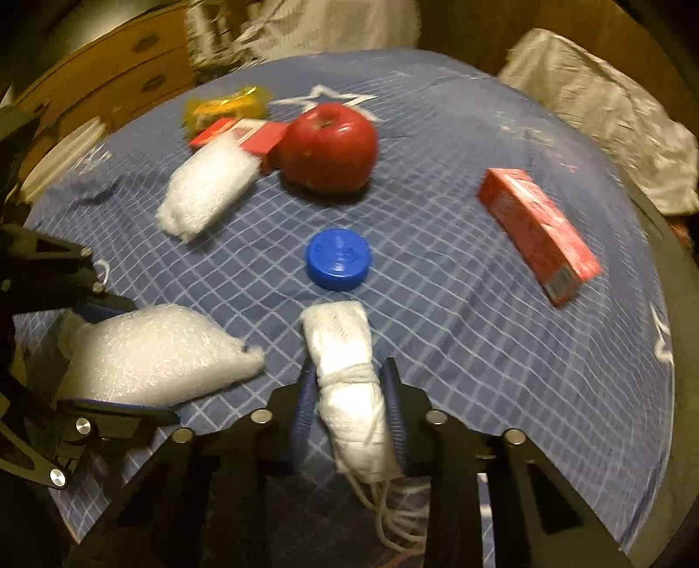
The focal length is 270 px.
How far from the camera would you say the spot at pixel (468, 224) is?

Roughly 19.1 centimeters.

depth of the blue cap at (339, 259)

Roughly 14.8 centimeters.

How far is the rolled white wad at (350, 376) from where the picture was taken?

Roughly 10.6 centimeters.

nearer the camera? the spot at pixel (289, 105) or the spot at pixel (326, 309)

The spot at pixel (326, 309).

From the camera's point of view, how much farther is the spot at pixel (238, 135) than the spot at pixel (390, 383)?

Roughly 8.7 centimeters.

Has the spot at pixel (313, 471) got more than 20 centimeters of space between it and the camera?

No.

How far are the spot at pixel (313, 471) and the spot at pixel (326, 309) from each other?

Roughly 7.6 centimeters.

